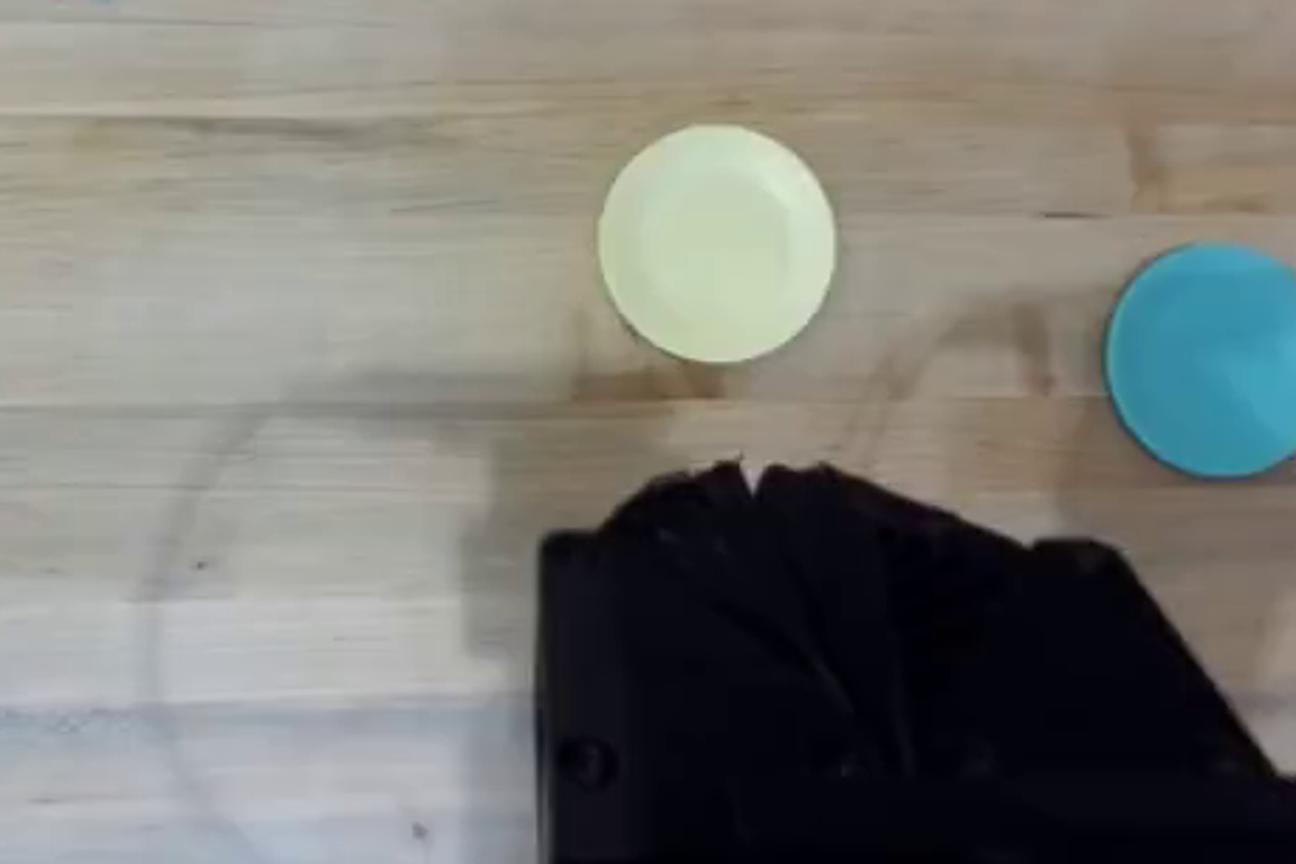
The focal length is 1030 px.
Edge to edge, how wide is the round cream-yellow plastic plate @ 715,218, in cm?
11 centimeters
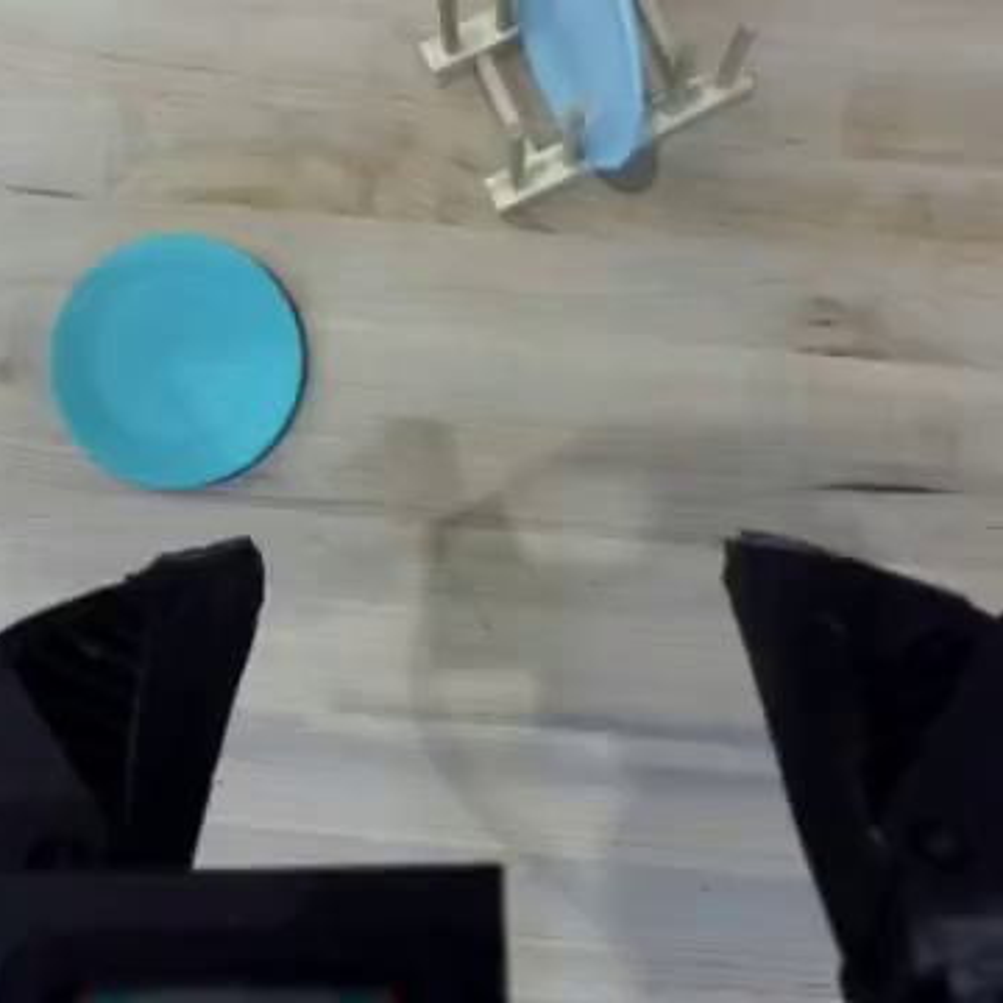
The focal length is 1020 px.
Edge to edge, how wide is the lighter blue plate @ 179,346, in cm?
12 centimeters
